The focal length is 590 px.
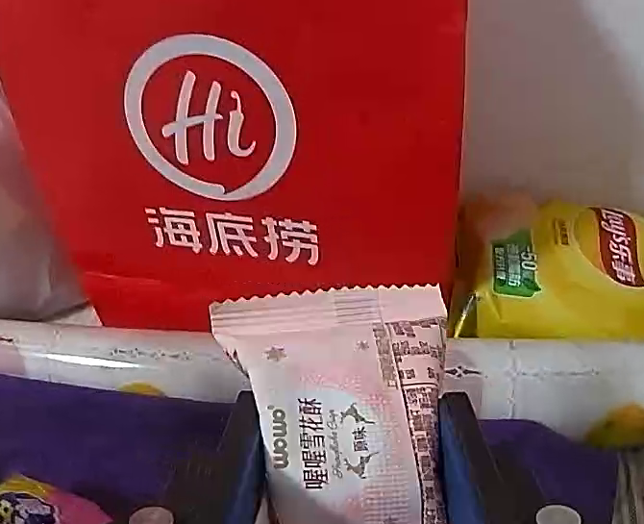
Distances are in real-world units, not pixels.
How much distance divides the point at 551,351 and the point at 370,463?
20.6 cm

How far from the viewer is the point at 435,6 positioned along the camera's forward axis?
0.645 ft

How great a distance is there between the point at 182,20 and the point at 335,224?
117mm

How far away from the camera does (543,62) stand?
321 millimetres

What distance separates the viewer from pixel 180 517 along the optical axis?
0.267 ft

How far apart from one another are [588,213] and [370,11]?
8.66 inches

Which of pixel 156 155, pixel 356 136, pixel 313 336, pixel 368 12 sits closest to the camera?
pixel 313 336

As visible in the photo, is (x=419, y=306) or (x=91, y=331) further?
(x=91, y=331)

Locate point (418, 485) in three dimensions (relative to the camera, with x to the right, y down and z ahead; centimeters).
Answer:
(1.7, 4.1, 10.3)

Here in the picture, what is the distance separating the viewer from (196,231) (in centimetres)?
30.4

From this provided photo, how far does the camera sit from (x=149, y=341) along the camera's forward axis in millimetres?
303

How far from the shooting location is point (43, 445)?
30.0 cm

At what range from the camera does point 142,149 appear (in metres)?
0.276

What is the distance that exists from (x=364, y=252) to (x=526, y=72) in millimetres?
154

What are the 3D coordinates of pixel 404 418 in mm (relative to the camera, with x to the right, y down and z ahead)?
(15, 29, 108)

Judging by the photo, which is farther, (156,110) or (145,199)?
(145,199)

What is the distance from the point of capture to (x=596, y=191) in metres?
0.369

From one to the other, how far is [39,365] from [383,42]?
24.7cm

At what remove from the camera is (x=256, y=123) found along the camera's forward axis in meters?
0.253

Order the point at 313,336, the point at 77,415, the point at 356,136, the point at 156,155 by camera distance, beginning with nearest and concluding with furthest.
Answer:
the point at 313,336 → the point at 356,136 → the point at 156,155 → the point at 77,415

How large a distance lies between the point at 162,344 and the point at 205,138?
110 mm

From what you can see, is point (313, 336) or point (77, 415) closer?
point (313, 336)

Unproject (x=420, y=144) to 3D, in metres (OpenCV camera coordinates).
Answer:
(0.041, -0.049, 0.241)
